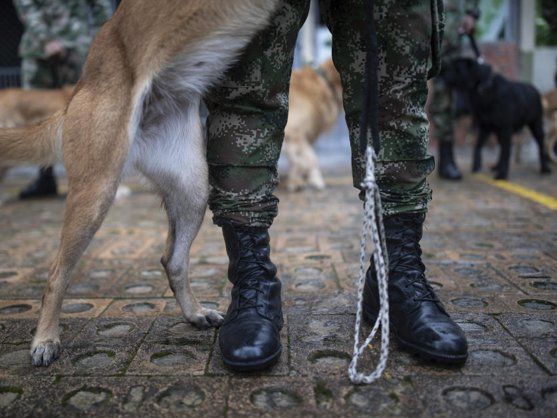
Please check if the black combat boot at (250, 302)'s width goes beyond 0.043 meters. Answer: yes
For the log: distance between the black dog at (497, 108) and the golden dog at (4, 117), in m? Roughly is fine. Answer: 2.3 meters
